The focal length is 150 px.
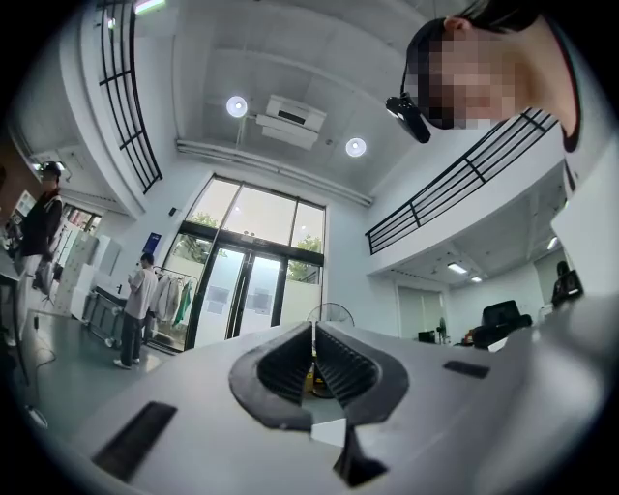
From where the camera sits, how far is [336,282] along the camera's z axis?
3418 mm

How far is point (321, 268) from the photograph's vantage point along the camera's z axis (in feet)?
12.222

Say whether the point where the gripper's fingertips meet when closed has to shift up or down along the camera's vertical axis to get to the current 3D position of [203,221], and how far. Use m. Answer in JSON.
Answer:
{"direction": "up", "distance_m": 0.697}

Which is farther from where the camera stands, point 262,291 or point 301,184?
point 301,184

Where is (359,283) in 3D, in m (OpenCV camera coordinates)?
(1.222, 0.931, 3.629)

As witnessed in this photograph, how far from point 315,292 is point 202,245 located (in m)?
2.887

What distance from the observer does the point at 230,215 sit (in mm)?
3402

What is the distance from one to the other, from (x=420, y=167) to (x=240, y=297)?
5.295 meters

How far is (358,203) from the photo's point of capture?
4829 mm

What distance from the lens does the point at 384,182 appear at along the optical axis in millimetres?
4084

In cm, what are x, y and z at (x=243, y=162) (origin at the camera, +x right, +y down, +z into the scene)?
(-196.8, -243.5, 358.1)

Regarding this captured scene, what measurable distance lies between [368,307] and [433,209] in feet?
9.109

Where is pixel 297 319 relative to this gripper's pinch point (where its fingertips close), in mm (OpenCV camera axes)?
(-334, 1520, 2887)

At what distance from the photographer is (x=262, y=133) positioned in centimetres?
325.5

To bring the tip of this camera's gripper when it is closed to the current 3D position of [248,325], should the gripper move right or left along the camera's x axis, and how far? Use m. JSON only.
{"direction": "left", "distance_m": 1.304}

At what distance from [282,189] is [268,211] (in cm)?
89.2

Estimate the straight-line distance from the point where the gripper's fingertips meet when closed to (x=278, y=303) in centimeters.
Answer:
318.7

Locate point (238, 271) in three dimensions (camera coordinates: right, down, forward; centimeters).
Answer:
(-161.5, 50.8, 296.6)

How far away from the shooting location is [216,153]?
3225 millimetres

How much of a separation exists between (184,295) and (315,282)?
280.3 centimetres

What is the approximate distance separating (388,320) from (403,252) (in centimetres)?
199.5

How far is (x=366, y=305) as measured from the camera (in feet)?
11.254

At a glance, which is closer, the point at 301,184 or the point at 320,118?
the point at 320,118

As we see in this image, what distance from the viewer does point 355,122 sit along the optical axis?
3338 mm
